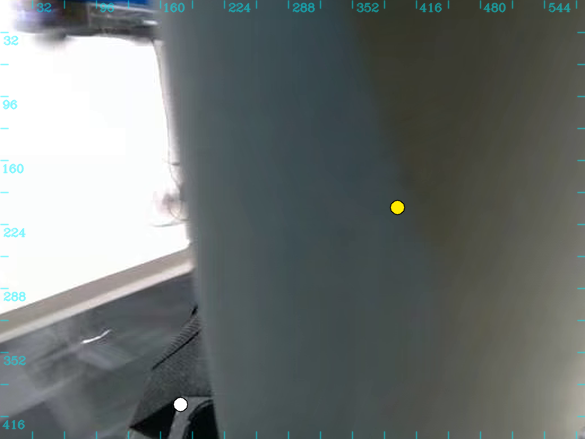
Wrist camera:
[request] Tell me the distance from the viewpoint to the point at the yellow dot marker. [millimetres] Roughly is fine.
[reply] About 44 millimeters.
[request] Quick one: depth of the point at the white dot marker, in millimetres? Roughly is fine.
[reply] About 67 millimeters.
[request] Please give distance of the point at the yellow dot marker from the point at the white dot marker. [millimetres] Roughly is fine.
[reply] About 44 millimeters.
